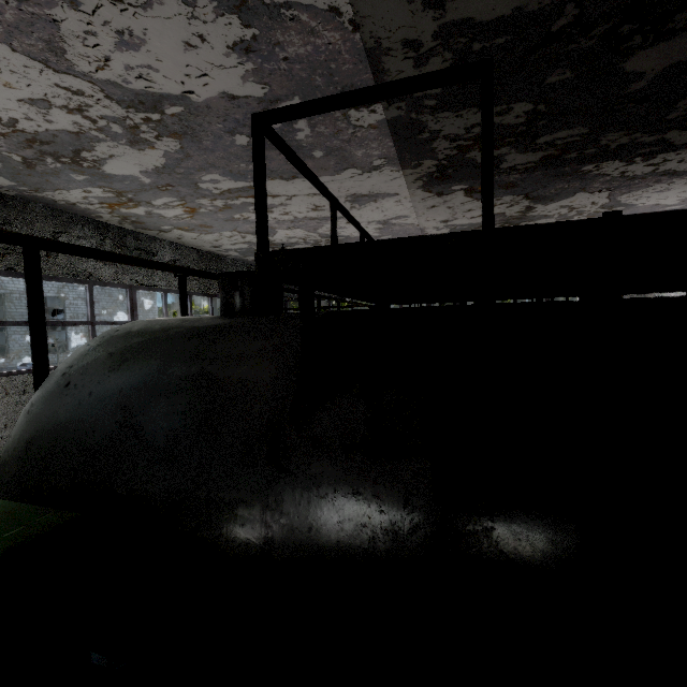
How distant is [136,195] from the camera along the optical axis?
8477 millimetres

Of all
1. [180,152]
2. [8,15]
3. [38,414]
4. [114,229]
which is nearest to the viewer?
[38,414]

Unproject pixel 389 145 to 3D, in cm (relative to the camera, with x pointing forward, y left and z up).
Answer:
(643, -85, 370)

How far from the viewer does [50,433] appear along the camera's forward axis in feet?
9.12

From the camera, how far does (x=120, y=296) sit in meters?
36.8

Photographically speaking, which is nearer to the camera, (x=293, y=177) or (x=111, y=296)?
(x=293, y=177)

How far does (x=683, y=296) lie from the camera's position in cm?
268

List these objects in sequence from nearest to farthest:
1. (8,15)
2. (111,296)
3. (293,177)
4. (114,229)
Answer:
(8,15) < (293,177) < (114,229) < (111,296)

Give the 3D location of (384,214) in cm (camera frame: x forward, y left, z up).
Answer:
(1048, -126, 395)

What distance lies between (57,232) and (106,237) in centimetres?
141

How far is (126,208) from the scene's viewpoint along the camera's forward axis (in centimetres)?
934

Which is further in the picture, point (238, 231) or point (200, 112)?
point (238, 231)

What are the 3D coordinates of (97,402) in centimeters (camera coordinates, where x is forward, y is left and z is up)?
(282, 202, -48)

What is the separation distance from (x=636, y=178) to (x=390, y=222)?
6.34m

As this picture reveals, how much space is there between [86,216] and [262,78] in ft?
26.9

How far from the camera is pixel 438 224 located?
11828mm

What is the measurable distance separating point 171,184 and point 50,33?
4.10m

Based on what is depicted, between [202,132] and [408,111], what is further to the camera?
[202,132]

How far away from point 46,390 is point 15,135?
5.51 meters

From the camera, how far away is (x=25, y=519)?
2.10 meters

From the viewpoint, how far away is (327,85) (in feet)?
15.6

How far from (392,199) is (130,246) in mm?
8575

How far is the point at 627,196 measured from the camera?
378 inches
